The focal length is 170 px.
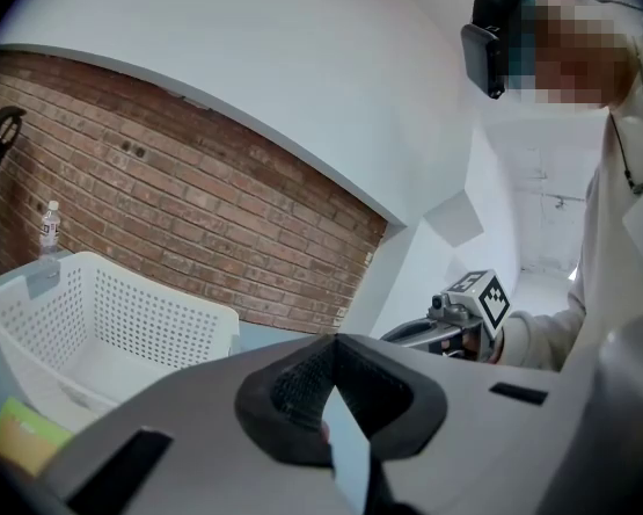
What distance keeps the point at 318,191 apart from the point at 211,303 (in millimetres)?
540

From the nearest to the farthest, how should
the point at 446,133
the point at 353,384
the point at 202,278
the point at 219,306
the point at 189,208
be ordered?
the point at 353,384 < the point at 219,306 < the point at 189,208 < the point at 202,278 < the point at 446,133

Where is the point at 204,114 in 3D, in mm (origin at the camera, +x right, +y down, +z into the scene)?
(-411, -483, 437)

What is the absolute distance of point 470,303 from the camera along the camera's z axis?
0.165m

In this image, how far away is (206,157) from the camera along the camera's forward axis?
0.488m

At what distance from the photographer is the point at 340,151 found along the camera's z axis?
1.728ft

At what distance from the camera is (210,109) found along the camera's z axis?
438 mm

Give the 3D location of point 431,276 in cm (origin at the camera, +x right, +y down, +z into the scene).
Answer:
(57.2, 10.4, 81.2)

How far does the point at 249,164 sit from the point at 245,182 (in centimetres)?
6.8

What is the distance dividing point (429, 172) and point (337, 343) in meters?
0.925

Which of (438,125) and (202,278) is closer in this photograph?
(202,278)

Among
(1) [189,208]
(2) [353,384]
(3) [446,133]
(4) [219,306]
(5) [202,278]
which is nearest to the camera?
(2) [353,384]

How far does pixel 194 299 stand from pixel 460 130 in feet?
3.943

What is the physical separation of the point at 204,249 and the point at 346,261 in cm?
58.9

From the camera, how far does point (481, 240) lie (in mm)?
1145

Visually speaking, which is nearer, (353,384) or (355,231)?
(353,384)

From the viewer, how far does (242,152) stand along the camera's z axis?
0.530 metres

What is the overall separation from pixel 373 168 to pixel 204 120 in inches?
24.90

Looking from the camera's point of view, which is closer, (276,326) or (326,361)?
(326,361)

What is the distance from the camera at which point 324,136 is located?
1.621 ft

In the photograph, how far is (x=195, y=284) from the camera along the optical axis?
570 millimetres

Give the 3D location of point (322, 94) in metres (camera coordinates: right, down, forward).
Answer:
(-0.005, -0.535, 0.448)

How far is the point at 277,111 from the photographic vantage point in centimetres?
42.0
